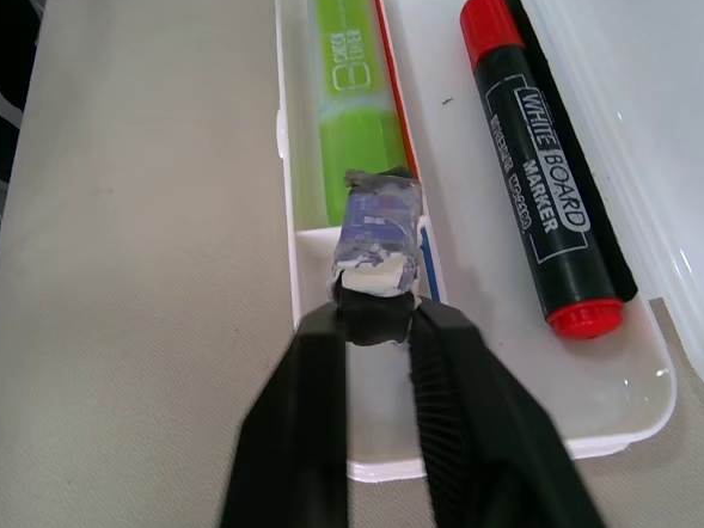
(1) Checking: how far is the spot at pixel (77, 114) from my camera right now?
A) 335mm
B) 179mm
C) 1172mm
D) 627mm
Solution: B
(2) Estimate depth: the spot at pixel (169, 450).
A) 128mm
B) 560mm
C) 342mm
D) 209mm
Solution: A
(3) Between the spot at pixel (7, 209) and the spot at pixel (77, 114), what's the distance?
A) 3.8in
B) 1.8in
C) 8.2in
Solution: B
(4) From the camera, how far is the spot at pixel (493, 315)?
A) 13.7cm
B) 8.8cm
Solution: A
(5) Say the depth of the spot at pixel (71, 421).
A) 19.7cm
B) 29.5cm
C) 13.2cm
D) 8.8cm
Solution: C
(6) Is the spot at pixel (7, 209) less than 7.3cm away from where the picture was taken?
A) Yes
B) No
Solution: B
